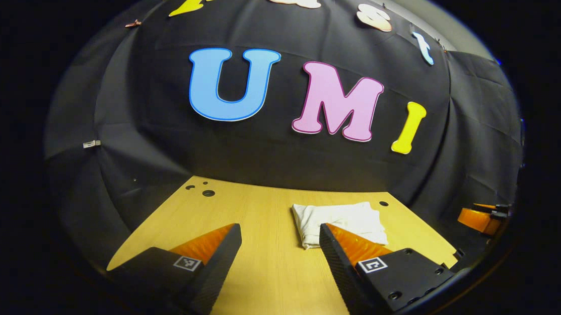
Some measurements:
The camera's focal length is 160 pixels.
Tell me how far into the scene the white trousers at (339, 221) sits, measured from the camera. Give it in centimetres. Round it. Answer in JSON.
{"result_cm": 51}
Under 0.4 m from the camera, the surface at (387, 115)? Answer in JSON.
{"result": false}
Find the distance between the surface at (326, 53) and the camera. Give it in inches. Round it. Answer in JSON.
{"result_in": 18}
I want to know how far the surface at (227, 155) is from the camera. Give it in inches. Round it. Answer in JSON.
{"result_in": 25}
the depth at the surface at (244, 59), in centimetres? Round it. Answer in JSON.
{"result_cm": 47}
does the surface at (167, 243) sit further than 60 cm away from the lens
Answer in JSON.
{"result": false}
